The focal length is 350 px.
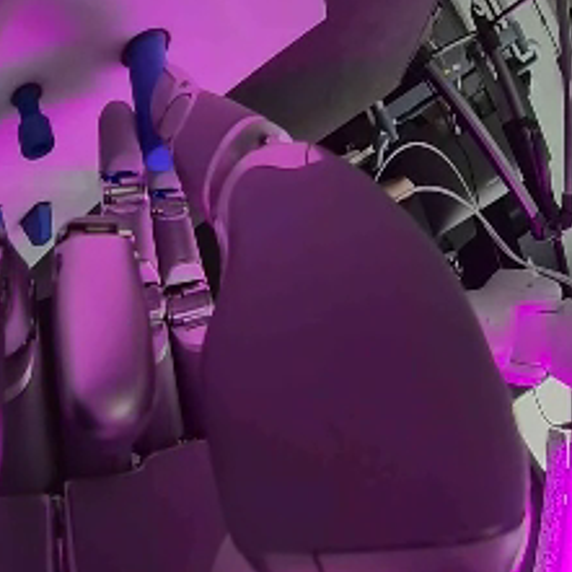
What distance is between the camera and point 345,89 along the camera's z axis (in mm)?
388

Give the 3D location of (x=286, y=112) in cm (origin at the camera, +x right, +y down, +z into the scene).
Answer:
(0.2, -14.1, 33.6)

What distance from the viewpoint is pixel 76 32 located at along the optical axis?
0.290 ft

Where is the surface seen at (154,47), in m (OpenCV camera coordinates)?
(-0.049, -0.071, 0.111)

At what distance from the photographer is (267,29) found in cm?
17.3

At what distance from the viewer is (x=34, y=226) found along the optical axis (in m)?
0.171

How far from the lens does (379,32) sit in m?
0.277

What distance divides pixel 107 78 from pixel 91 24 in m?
0.032

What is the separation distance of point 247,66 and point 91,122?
102 millimetres

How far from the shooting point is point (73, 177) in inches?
6.91

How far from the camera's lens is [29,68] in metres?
0.087

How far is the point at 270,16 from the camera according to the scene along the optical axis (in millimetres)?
162

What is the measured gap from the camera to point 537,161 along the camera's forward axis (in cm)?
51.8

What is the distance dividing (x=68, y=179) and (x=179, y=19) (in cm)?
10.8

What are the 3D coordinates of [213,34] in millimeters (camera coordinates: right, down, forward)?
(-33, -96, 145)
